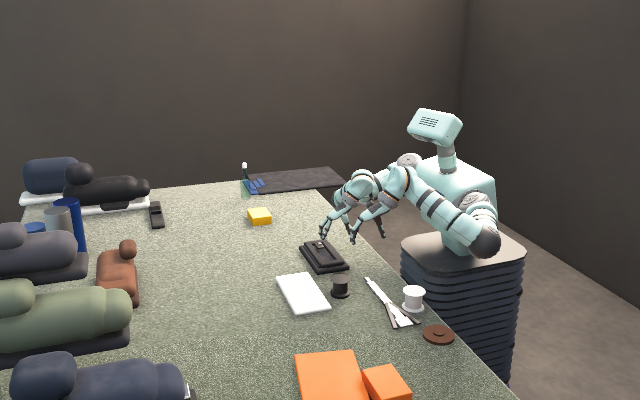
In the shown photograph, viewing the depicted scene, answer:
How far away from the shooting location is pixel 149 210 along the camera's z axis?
2718mm

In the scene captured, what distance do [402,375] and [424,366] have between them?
3.18 inches

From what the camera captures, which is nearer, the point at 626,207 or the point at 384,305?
the point at 384,305

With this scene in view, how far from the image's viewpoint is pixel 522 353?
293.6cm

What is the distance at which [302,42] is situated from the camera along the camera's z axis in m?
4.260

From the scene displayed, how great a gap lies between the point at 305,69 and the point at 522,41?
157.3cm

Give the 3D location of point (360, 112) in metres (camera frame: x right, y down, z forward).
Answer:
(0.327, -0.706, 4.612)

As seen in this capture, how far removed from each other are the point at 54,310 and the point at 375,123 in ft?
11.655

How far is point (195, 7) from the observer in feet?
12.903

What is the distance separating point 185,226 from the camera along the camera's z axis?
258.9 cm

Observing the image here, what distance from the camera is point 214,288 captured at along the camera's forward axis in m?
2.075

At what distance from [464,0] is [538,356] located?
9.552 feet

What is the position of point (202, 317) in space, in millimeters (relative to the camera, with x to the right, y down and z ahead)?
(-390, 390, 1898)

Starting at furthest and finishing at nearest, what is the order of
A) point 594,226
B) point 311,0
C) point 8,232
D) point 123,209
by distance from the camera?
1. point 311,0
2. point 594,226
3. point 123,209
4. point 8,232

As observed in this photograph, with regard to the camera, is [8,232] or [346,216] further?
[346,216]

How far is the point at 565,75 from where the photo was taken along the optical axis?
3.674 meters

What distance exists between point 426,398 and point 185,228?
1.421 m

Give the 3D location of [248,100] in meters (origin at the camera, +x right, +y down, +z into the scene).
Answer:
(-0.535, -0.745, 4.279)

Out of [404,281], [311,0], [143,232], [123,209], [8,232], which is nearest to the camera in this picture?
[8,232]

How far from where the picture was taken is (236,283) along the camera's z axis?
83.06 inches

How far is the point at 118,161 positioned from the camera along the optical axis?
4.122 meters

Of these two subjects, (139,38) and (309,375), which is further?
(139,38)

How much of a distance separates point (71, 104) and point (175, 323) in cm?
258.7
